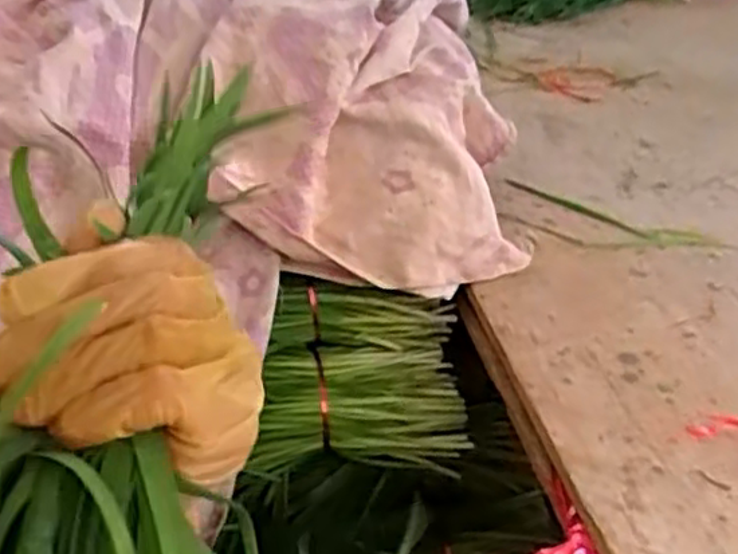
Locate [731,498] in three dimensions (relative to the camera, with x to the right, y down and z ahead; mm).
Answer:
(202, 123, 476)

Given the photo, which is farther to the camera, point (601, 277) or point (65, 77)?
point (601, 277)

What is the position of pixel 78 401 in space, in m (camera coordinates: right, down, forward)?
(-0.083, 0.036, 0.240)

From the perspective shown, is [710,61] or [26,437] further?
[710,61]

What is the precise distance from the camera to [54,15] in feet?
2.28

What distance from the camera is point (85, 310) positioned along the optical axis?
24.8cm

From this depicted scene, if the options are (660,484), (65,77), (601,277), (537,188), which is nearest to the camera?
(660,484)

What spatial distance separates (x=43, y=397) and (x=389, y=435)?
473mm

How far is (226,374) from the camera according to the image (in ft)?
0.85

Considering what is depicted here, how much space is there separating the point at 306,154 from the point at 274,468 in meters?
0.26

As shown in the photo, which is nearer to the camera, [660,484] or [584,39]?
[660,484]

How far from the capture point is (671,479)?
489 mm

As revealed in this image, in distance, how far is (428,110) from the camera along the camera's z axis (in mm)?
656

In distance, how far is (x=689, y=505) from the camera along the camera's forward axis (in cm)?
47.2

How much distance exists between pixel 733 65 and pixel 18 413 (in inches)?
44.80

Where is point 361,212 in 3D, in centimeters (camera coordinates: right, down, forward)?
(-0.6, -4.9, 64.4)

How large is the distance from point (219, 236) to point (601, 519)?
0.33m

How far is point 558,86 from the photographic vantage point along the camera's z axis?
1.09m

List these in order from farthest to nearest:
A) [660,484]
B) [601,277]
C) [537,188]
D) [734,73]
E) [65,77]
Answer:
[734,73] → [537,188] → [601,277] → [65,77] → [660,484]

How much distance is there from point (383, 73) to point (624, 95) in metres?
0.52

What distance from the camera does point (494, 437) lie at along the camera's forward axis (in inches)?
32.01

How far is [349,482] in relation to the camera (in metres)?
0.76
